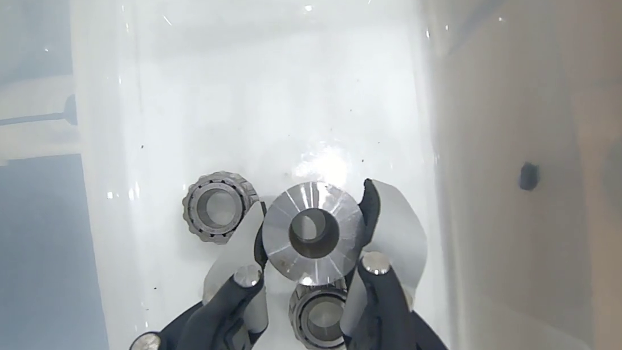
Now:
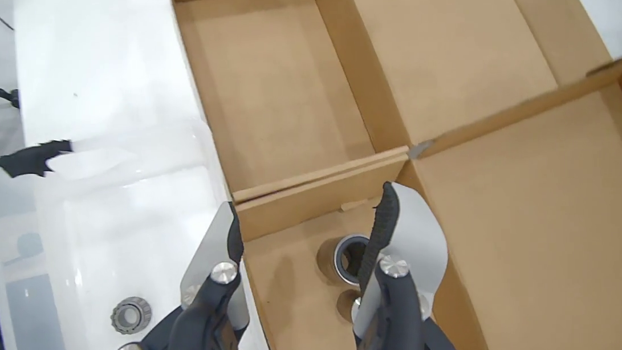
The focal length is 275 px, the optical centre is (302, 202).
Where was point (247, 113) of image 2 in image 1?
out of view
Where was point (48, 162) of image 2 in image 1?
out of view
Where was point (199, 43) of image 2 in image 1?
out of view
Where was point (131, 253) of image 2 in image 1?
[233, 86]
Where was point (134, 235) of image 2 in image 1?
[243, 50]
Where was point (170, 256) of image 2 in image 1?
[310, 105]
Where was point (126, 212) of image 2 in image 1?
[233, 0]
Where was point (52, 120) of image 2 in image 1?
out of view
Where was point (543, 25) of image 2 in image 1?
out of view
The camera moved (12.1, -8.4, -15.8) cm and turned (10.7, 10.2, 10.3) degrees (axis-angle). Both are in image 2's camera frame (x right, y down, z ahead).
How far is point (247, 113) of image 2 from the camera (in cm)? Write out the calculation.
Match in image 1: out of view, so can't triangulate
Depth by eye: about 35.3 cm
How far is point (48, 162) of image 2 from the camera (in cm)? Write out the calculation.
Match in image 1: out of view, so can't triangulate
Depth by eye: about 23.2 cm
